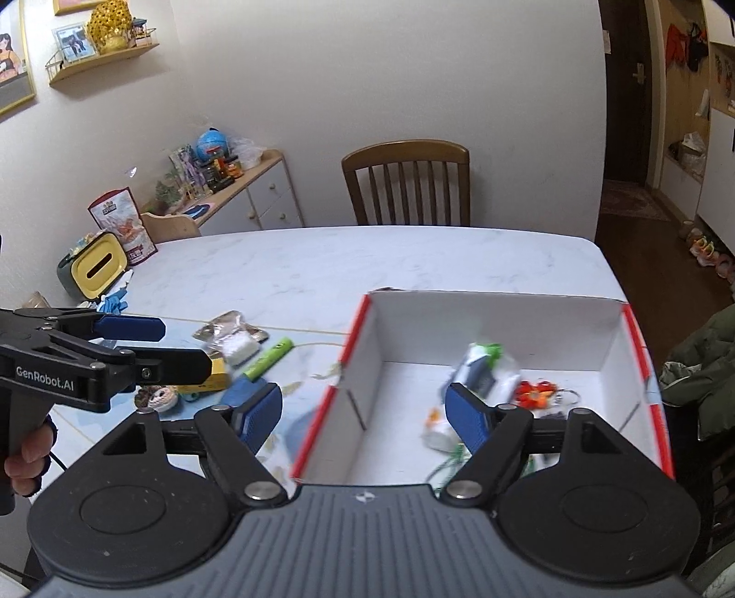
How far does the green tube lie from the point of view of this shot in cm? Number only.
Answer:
45.0
